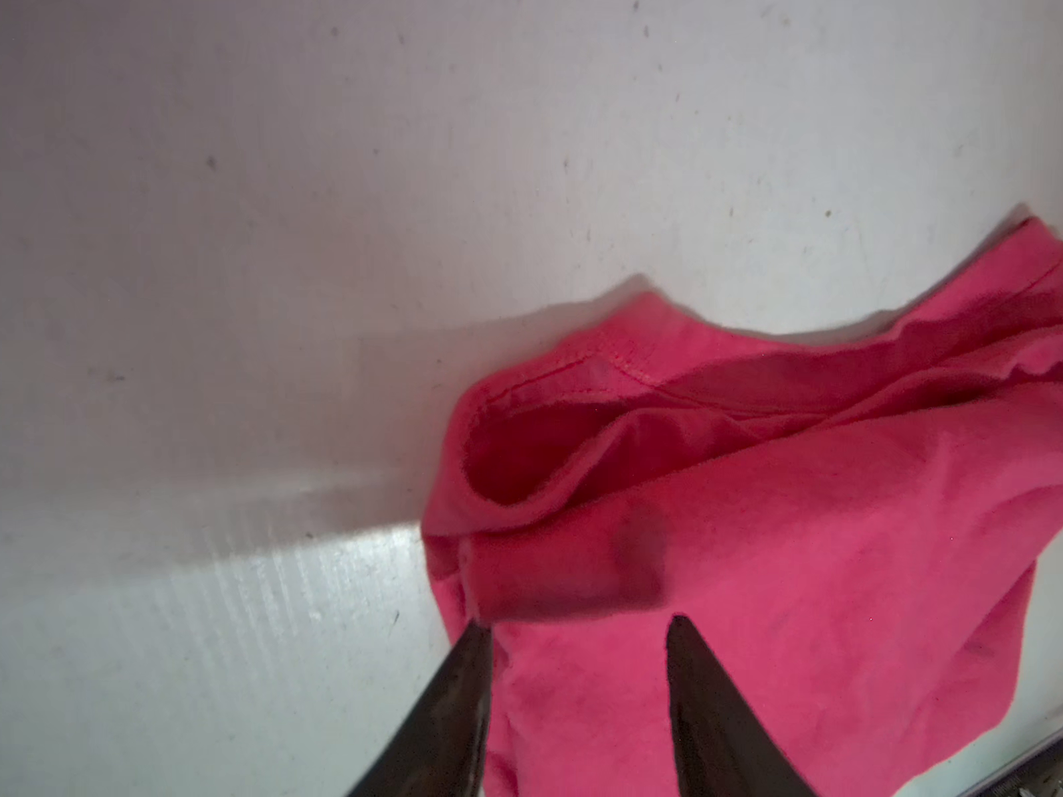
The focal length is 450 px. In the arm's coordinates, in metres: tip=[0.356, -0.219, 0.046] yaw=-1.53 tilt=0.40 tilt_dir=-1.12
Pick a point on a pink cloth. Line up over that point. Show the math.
Pink cloth: pixel (830, 499)
Going straight down, the gripper lands at: (560, 618)
Error right in the picture: about 0.076 m
Error up in the picture: about 0.015 m
Picture right, in the arm's axes = (cos(yaw), sin(yaw)) = (cos(-1.53), sin(-1.53)) = (0.041, -0.999)
Picture up, in the arm's axes = (-sin(yaw), cos(yaw)) = (0.999, 0.041)
Move = error right * picture right + error up * picture up = 0.076 * (0.041, -0.999) + 0.015 * (0.999, 0.041) = (0.018, -0.075) m
Goal = tip + move = (0.356, -0.219) + (0.018, -0.075) = (0.374, -0.294) m
Length of the move = sqrt(0.018^2 + (-0.075)^2) = 0.077 m
Lined up before the move (within 0.02 m)? 0.077 >= 0.02, so no
